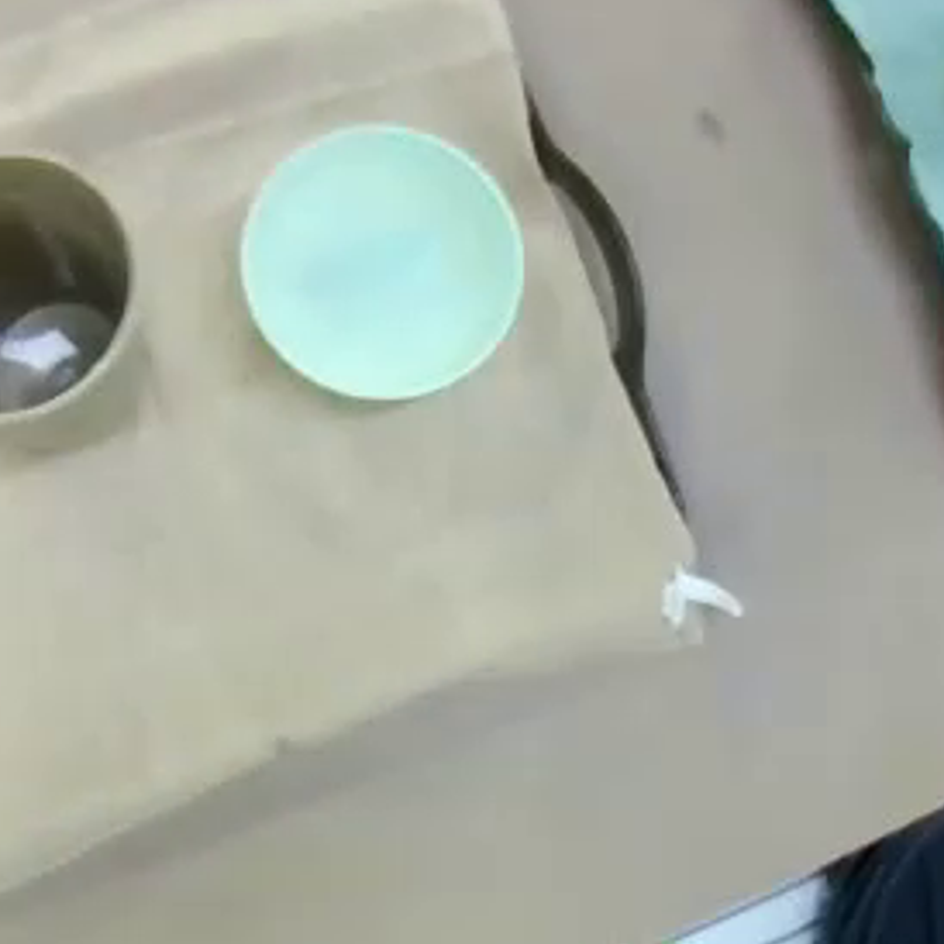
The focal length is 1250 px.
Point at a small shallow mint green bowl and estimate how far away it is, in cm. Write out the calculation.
Position in the image: (380, 246)
Opposite edges: (242, 261), (521, 261)
Apparent size = 521 - 242 = 279 px
True size ≈ 11.3 cm
Distance = focal length × true size / apparent size = 1250 × 11.3 / 279 = 50.6 cm
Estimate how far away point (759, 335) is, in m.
0.560
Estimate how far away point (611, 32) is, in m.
0.546
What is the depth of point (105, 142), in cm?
51.1
